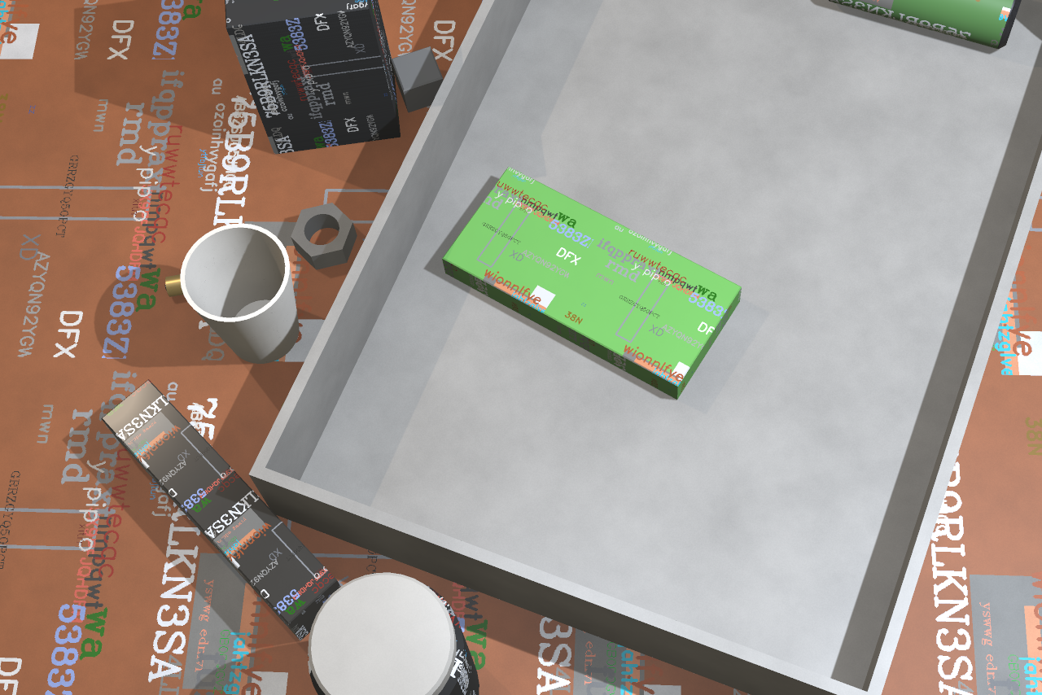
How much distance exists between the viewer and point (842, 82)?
119.7cm

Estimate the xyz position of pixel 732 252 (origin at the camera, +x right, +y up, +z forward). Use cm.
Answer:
(14.6, 6.6, 114.5)

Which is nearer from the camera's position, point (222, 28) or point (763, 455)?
point (763, 455)

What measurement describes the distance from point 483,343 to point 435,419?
0.06m

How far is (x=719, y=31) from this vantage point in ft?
4.01

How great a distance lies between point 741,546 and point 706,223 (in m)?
0.24

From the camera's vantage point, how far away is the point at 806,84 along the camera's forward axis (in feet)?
3.93

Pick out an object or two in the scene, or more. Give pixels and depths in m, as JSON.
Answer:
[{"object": "nut", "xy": [320, 221], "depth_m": 1.169}]

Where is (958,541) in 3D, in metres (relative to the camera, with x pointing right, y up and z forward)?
(0.278, -0.124, 1.053)

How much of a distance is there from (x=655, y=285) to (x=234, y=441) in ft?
0.99

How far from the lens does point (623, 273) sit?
111.8 cm

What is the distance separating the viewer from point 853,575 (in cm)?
104.5

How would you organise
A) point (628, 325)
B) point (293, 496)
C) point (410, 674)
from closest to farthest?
point (410, 674)
point (293, 496)
point (628, 325)

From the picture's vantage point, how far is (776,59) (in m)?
1.21

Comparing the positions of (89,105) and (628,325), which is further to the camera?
(89,105)

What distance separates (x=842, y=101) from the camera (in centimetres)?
119.0

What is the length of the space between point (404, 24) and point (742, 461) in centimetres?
42.8

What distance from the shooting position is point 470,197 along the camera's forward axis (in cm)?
117.7
